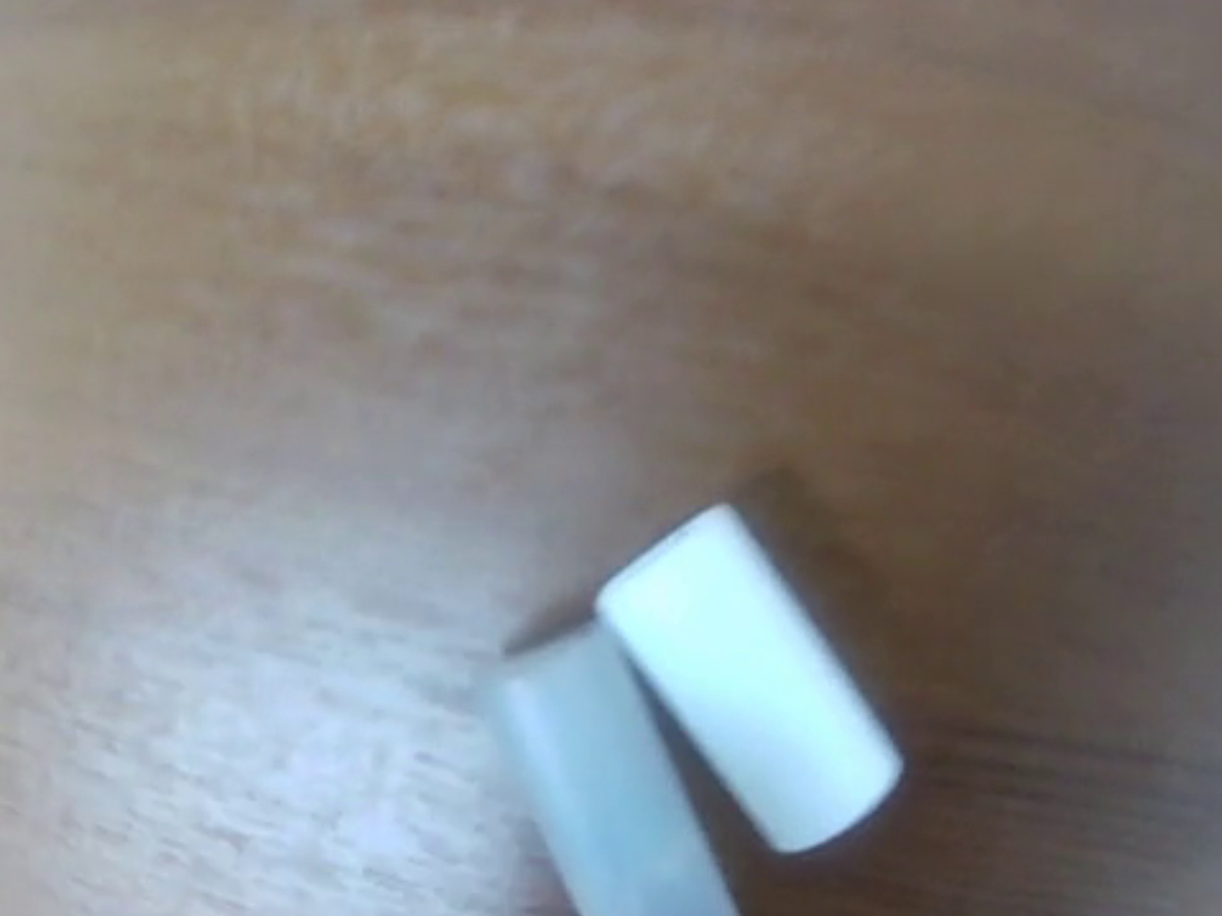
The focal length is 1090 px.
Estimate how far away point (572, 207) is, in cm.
10.4
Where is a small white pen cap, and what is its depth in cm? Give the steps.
Pixel: (705, 616)
Edges: (655, 546), (853, 824)
Span in pixels = sqrt((853 - 655)^2 + (824 - 546)^2) = 341 px
Physical span: about 3.5 cm
Distance = focal length * physical span / span in pixels = 1090 * 3.5 / 341 = 11.2 cm
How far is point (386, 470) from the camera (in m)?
0.115
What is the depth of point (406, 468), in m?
0.114
